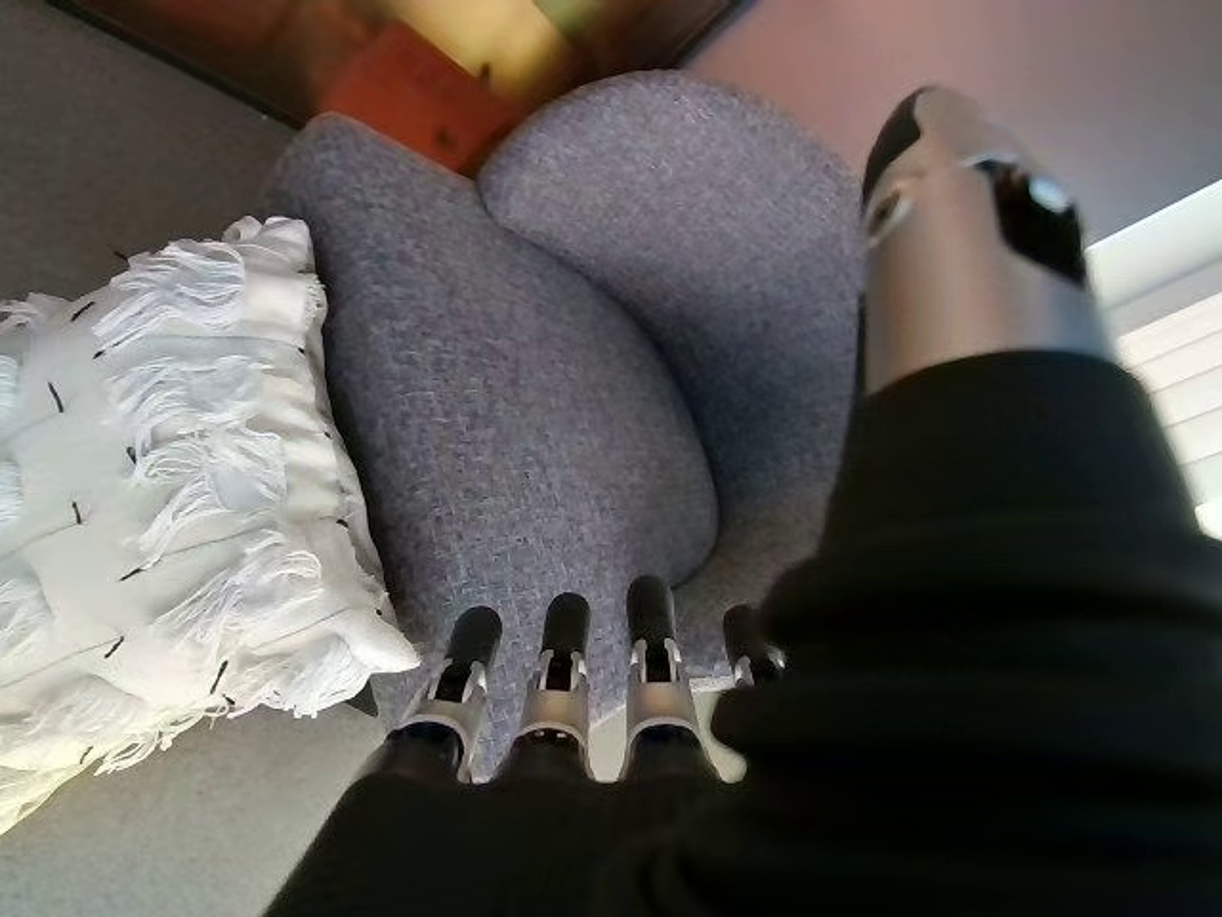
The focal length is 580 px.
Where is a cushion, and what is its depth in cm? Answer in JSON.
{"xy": [163, 497], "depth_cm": 36.7}
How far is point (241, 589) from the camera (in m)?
0.365
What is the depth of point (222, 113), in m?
0.911
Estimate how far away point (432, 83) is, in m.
1.048
